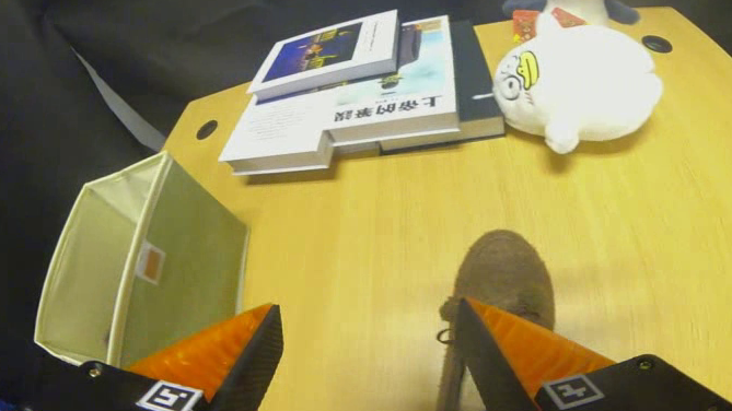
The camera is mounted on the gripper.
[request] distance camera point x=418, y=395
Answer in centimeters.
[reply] 28.5 cm
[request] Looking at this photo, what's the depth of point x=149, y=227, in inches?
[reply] 12.1 in
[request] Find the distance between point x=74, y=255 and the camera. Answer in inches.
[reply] 14.3 in
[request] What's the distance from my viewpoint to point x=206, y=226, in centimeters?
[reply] 39.7 cm
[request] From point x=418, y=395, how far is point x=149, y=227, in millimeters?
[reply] 310 mm
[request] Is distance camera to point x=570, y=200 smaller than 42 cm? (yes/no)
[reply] yes
